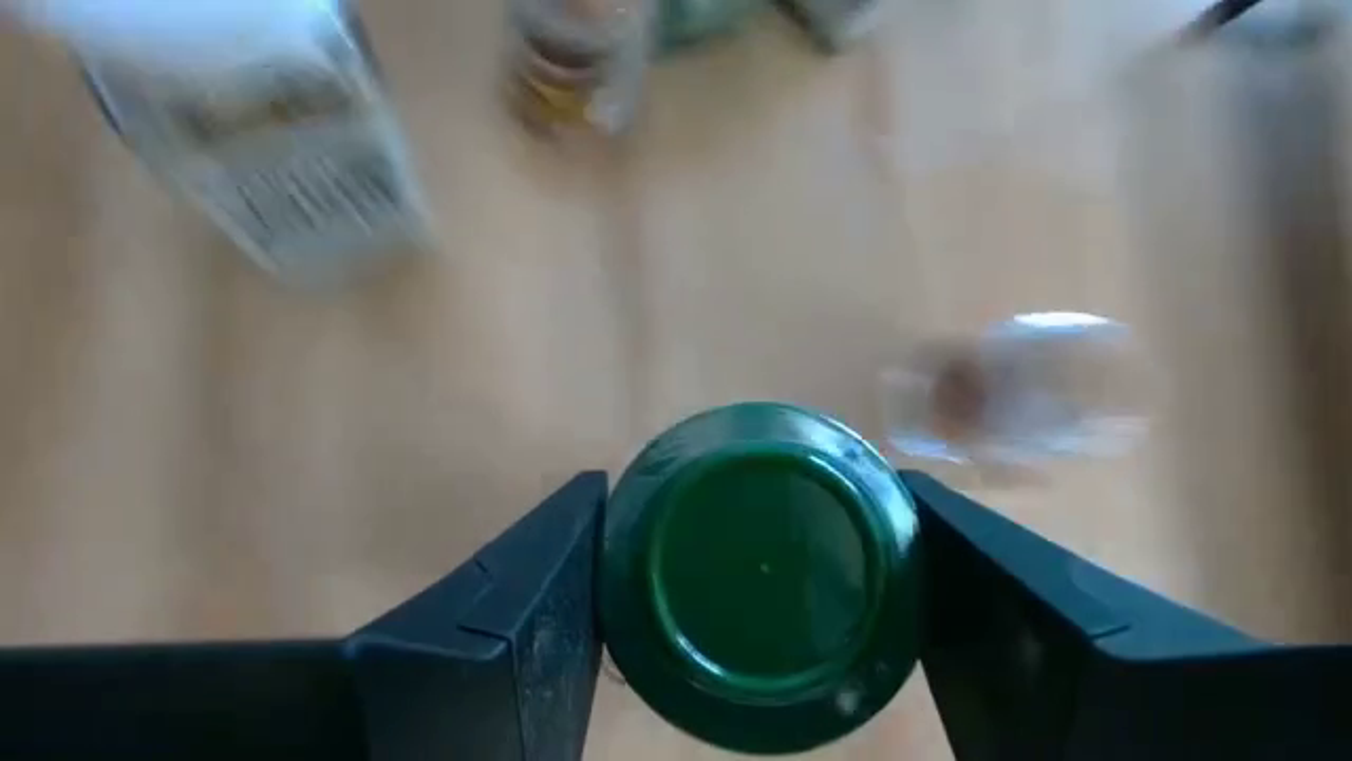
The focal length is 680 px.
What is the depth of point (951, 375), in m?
0.20
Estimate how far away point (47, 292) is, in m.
0.17
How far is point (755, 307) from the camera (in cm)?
22.7
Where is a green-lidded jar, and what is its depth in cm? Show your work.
Location: (763, 525)
Opposite edges: (603, 578), (917, 578)
Apparent span = 917 - 603 = 314 px
True span ~ 4.0 cm
Depth = focal length * true span / apparent span = 680 * 4.0 / 314 = 8.7 cm
